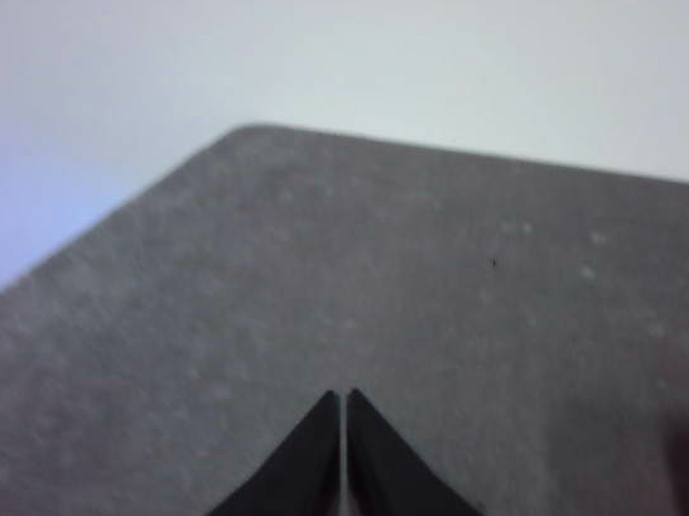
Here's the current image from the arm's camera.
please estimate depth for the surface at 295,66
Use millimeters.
Around 747mm.
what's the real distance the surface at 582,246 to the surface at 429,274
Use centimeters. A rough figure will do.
The distance is about 17cm.
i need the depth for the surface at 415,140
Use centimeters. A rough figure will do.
About 76cm.
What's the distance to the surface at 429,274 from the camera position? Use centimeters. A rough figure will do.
48cm.
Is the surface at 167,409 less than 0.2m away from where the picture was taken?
No
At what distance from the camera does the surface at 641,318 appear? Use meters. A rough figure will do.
About 0.44m from the camera.
